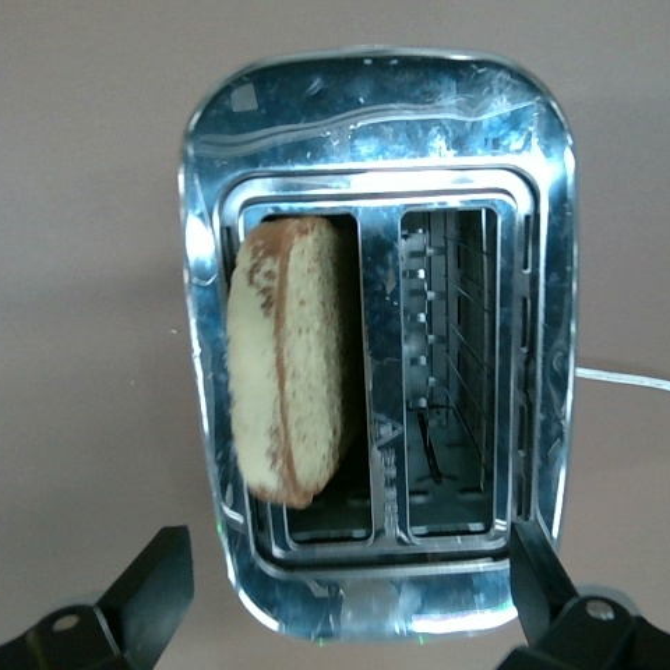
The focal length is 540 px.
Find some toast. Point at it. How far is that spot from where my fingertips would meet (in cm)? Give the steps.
Where the fingertips would meet: at (351, 533), depth ≈ 16.4 cm
Toast: at (293, 356), depth ≈ 17.9 cm
Ahead = object depth - fingertip depth = 17.9 - 16.4 = 1.5 cm
Right of the fingertips ≈ -2.0 cm
Down from the fingertips ≈ -5.3 cm
Distance = √(ahead² + right² + down²) = √(1.5² + (-2.0)² + (-5.3)²) = 5.9 cm
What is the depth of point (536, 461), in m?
0.227
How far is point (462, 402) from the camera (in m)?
0.313
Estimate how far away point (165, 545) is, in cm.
13.5
